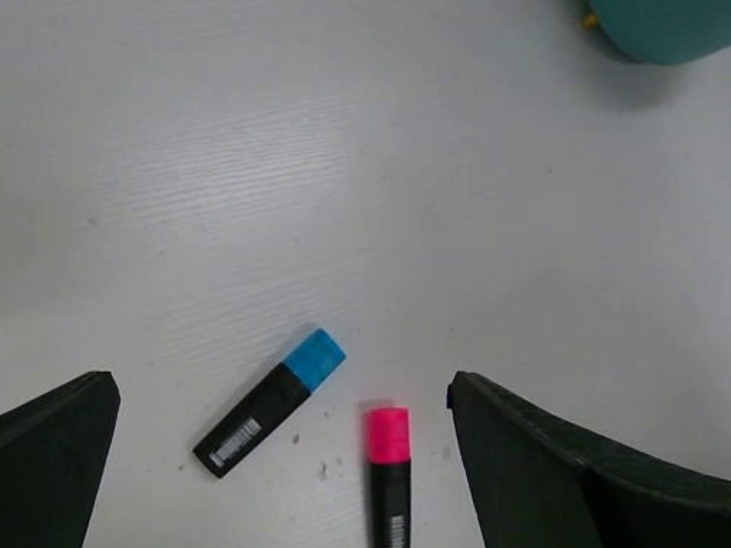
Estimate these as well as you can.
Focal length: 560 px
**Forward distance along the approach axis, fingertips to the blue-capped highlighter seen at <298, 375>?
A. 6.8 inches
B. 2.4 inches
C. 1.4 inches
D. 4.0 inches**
D

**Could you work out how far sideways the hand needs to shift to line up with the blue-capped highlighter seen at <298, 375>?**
right 0.1 inches

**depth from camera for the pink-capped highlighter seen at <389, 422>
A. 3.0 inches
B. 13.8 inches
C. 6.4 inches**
B

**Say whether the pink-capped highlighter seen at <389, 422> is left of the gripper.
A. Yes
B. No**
B

